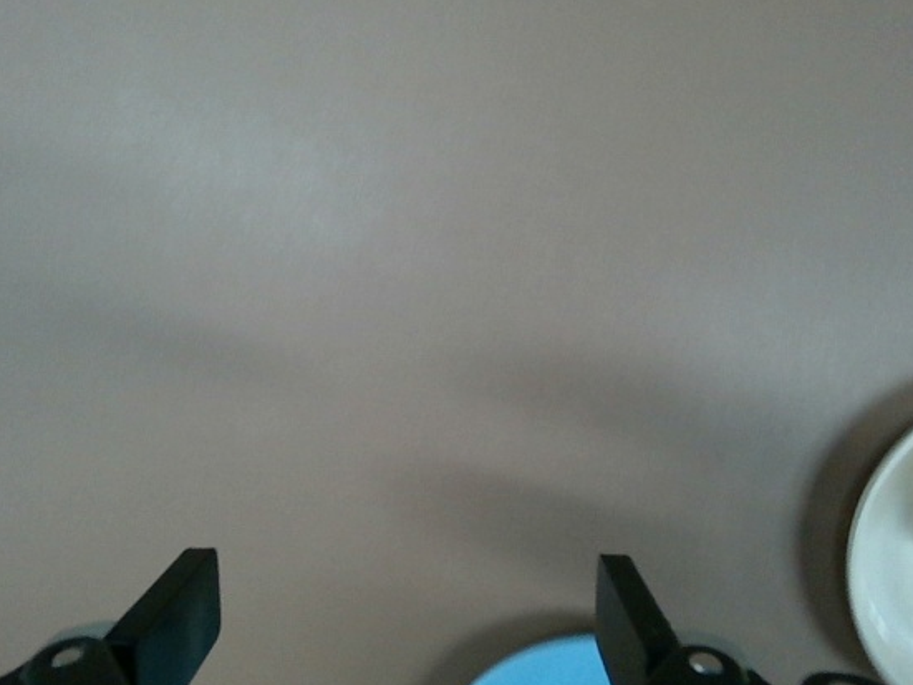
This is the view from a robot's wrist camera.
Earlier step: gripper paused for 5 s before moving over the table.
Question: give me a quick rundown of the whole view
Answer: The camera is looking at a mostly bare, greyish surface with soft shadows and faint reflections. Two black gripper fingers poke in along the bottom, with part of a flat-looking blue item near the right finger. A white round-edged dish is cut off by the right edge.

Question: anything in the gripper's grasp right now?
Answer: No, nothing between the jaws

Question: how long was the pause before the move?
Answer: 5 s

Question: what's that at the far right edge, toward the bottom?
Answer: It's a white round dish, like a plate or bowl, only partly in view.

Question: Sideways, where's the beige-white plate at (x=910, y=584) compared to the fingertips? Roughly is fine.
Answer: right 0.27m

